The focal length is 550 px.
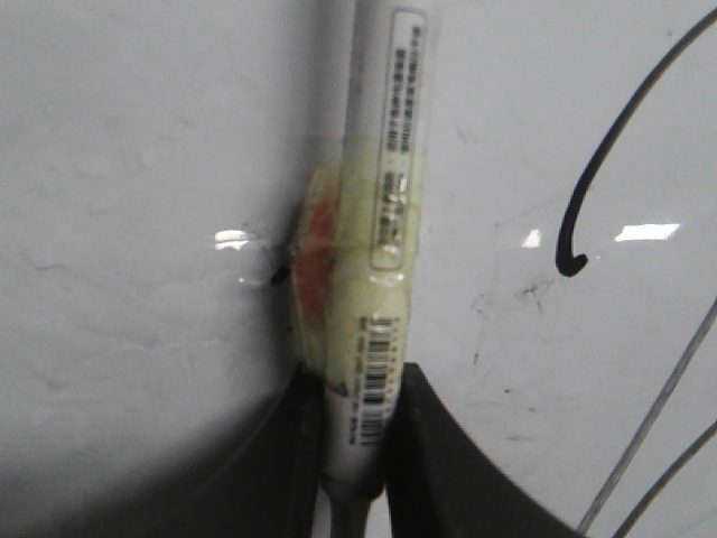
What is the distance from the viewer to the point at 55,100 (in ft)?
0.32

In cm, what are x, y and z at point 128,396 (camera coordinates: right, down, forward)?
(-4.4, 2.9, 10.7)

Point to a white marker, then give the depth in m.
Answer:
[381,168], 0.088 m

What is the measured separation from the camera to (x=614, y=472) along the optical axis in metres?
0.15

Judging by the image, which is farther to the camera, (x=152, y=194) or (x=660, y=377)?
(x=660, y=377)

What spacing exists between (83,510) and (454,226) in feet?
0.31

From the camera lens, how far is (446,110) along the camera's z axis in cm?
12.0

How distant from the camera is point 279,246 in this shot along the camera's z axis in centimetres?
11.4

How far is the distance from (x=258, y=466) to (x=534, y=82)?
9.9 cm

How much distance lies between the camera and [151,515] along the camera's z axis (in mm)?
113

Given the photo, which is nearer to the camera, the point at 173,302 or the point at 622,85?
the point at 173,302

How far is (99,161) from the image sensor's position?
0.10m

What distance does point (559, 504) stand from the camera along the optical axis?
144mm

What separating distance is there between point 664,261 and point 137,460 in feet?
0.45

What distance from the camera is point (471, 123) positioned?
122 millimetres

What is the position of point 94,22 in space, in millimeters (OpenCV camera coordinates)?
(-46, -39, 97)

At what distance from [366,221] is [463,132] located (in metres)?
0.04

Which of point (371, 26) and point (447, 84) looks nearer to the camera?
point (371, 26)
